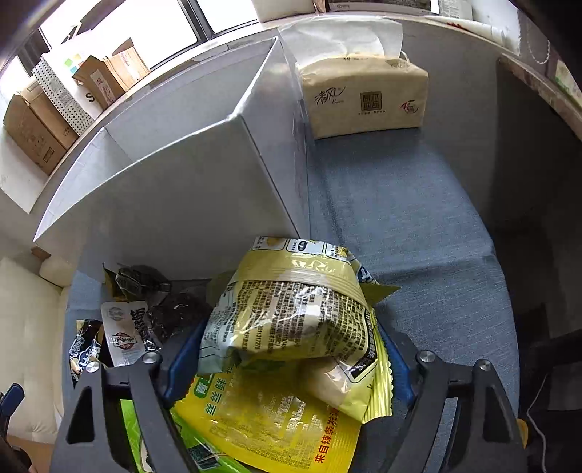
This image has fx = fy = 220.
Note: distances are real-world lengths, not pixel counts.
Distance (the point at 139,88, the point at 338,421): 46.8 cm.
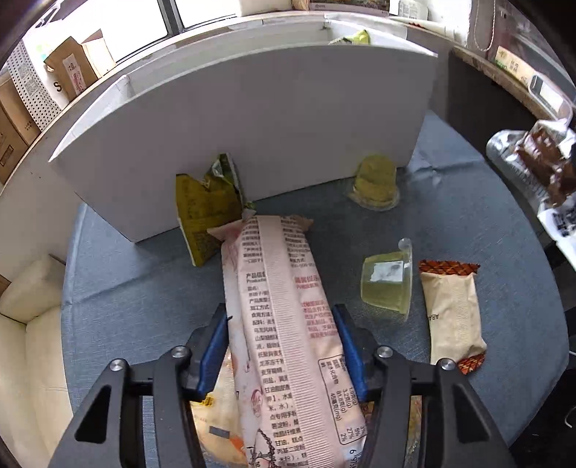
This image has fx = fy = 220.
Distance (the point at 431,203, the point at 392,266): 10.5 cm.
